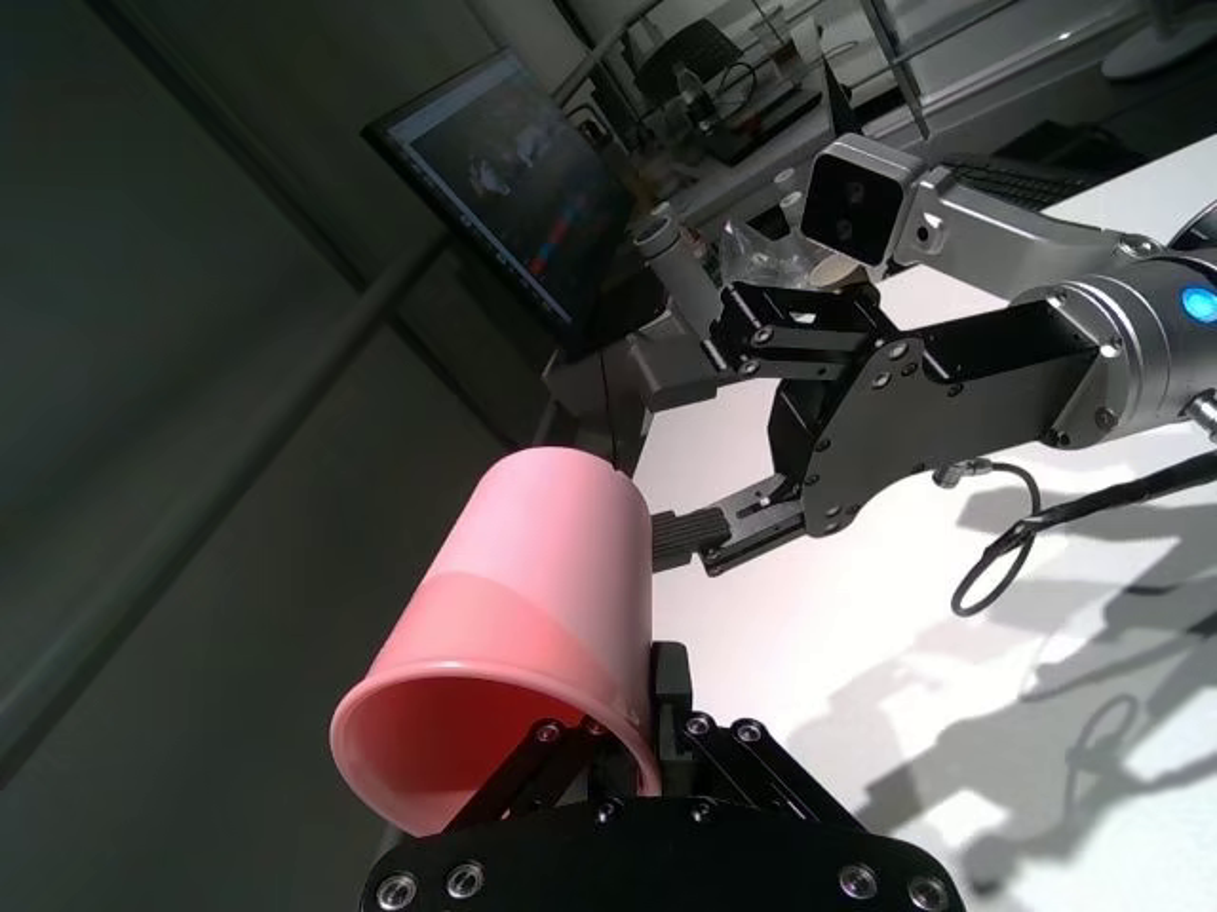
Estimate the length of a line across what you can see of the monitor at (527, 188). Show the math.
Real size: about 38.2 cm
Endpoints: (434, 90), (607, 272)
Apparent size = sqrt((607 - 434)^2 + (272 - 90)^2) = 251 px
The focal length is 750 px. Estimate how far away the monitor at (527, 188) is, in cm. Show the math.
Distance = focal length * real size / apparent size = 750 * 38.2 / 251 = 114.1 cm
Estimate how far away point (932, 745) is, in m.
0.345
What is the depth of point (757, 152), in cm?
148.5
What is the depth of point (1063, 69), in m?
2.601
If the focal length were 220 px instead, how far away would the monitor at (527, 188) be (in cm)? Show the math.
Distance = focal length * real size / apparent size = 220 * 38.2 / 251 = 33.5 cm
